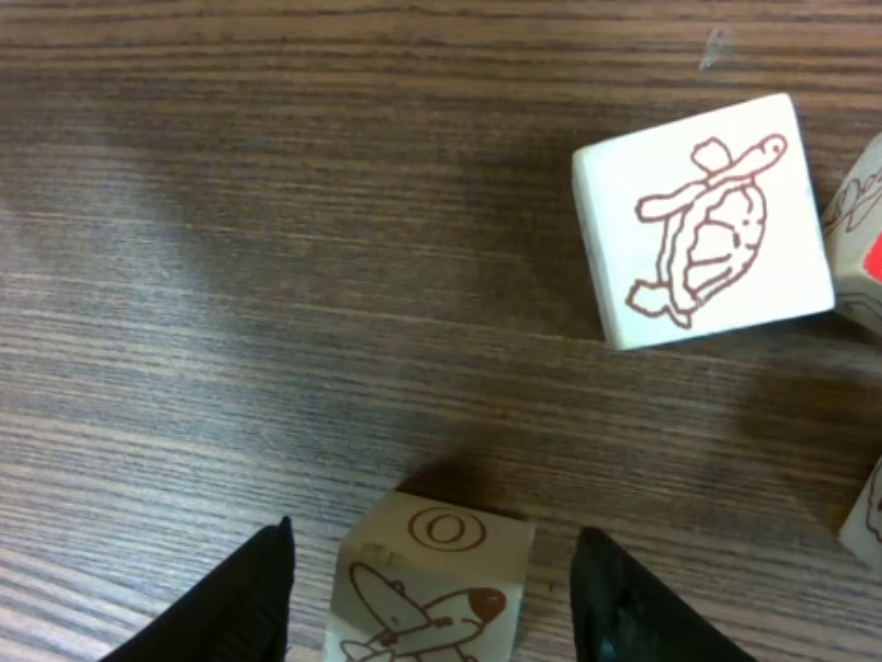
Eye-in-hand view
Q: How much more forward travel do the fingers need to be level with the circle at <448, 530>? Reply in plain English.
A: The approach-axis offset between the TCP and the circle at <448, 530> is 1.2 centimetres.
